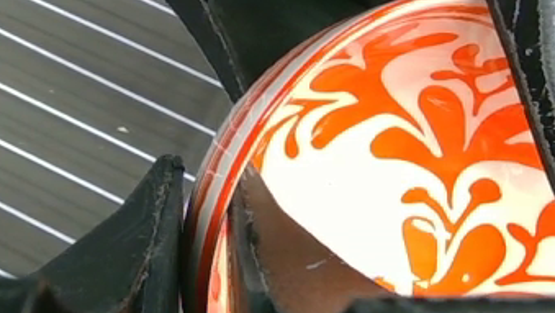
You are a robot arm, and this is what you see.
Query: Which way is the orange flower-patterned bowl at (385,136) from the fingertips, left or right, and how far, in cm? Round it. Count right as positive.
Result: +5
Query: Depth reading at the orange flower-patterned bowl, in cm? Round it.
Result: 16
